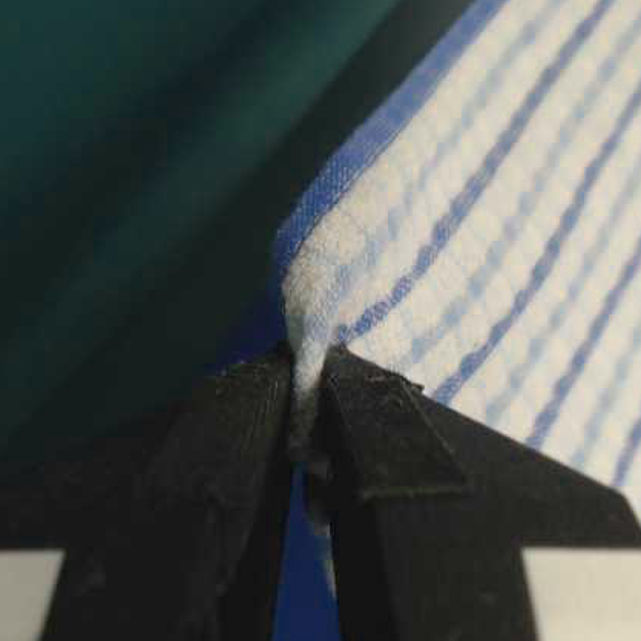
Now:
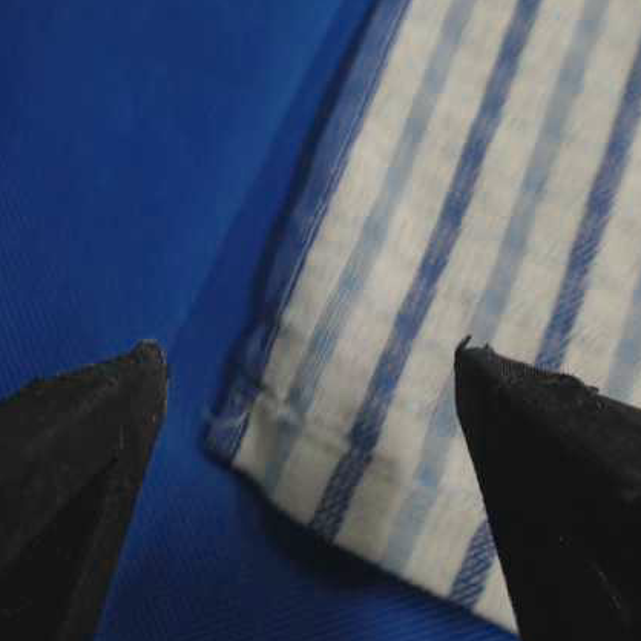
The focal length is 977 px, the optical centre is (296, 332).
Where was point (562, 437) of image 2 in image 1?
on the gripper
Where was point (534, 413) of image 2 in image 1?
on the gripper
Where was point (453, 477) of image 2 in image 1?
out of view
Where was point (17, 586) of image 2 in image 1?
on the gripper
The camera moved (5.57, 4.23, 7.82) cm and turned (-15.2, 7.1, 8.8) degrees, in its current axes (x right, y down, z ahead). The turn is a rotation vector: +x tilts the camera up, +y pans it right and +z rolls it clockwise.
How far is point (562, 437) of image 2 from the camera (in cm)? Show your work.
Match in image 1: it moves with the camera, so can't triangulate
Estimated depth ~ 11.3 cm
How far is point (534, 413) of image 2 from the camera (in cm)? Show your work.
Match in image 1: it moves with the camera, so can't triangulate
Estimated depth ~ 12.2 cm
